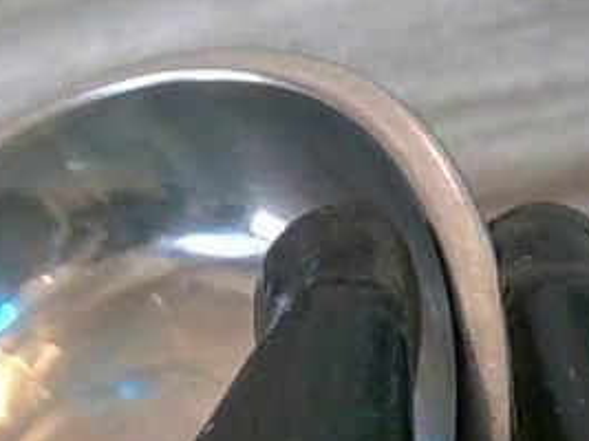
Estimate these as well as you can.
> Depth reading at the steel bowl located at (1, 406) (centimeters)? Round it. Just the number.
16
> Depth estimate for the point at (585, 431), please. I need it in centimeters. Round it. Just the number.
6
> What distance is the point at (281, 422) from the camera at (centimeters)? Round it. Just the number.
6
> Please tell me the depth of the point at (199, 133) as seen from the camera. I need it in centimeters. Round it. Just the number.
15
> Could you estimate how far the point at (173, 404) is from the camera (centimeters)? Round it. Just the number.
15
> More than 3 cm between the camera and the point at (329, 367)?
Yes
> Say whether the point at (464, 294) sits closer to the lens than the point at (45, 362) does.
Yes
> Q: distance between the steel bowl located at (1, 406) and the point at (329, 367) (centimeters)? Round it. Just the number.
11
